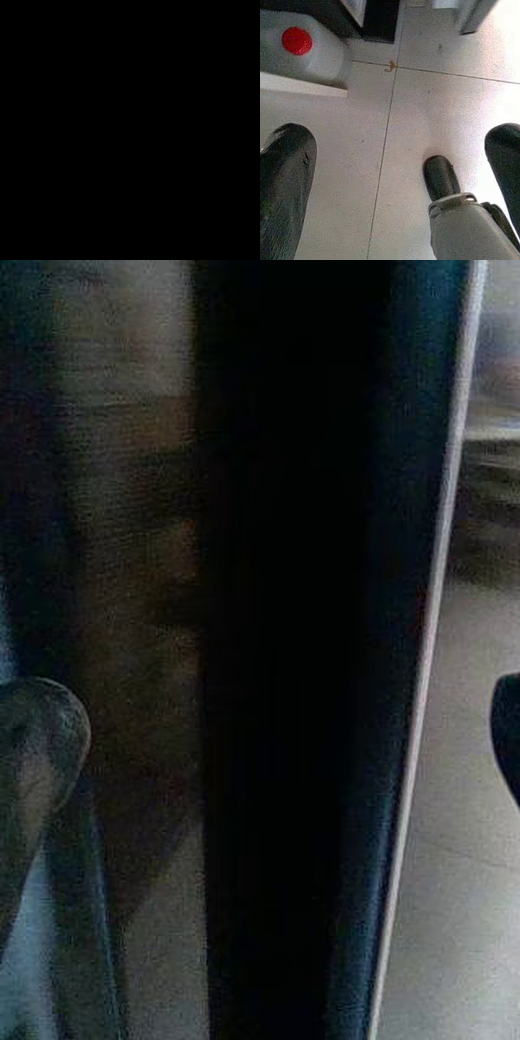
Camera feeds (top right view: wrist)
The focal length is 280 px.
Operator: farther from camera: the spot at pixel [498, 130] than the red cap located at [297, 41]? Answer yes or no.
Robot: No.
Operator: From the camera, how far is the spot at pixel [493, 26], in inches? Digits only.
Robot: 23.9
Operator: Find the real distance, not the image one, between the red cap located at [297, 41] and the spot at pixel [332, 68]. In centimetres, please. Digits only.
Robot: 10.4
